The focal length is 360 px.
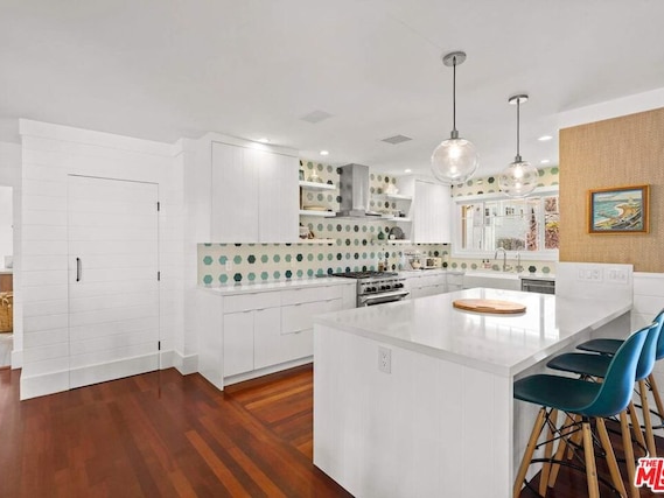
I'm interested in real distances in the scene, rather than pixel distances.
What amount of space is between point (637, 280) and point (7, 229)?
948cm

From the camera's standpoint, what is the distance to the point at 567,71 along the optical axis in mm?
2348

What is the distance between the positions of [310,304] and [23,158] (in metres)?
3.01

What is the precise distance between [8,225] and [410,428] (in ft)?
27.9

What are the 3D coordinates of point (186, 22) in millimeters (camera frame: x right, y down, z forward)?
(-725, -1121, 1758)

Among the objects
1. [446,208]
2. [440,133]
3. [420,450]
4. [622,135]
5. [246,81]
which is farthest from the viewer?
[446,208]

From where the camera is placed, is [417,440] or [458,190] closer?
[417,440]

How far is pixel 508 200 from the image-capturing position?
5.82 metres

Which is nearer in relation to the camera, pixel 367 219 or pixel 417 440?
pixel 417 440

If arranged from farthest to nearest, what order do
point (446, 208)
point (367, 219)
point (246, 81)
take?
point (446, 208) → point (367, 219) → point (246, 81)

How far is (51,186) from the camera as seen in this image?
3215mm

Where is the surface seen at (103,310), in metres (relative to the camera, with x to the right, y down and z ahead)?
(-2.30, 0.62, 3.54)

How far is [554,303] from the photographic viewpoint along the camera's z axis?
2641mm

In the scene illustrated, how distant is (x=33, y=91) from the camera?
2.48 meters

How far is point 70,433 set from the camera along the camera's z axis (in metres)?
2.55

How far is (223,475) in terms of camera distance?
6.92ft

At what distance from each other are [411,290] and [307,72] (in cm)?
364

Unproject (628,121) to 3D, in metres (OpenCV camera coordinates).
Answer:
(2.22, -0.96, 2.81)

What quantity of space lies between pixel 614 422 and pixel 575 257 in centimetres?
128

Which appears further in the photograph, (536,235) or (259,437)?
(536,235)

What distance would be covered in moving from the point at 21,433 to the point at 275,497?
2065 mm

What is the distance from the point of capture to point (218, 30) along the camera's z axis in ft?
6.02

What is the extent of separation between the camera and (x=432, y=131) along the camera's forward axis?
11.7 ft
